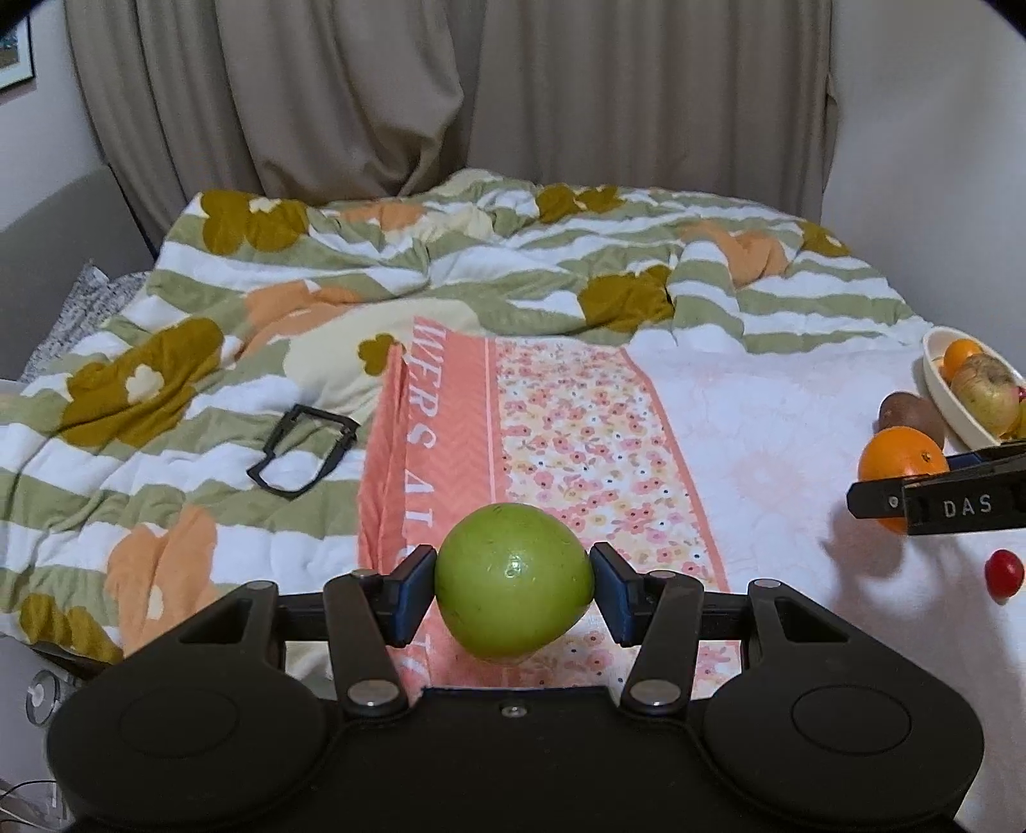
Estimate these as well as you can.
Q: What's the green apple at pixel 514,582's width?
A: about 1.8 inches
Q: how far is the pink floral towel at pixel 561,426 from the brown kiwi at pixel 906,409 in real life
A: about 10.0 inches
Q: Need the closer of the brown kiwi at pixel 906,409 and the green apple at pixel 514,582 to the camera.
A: the green apple
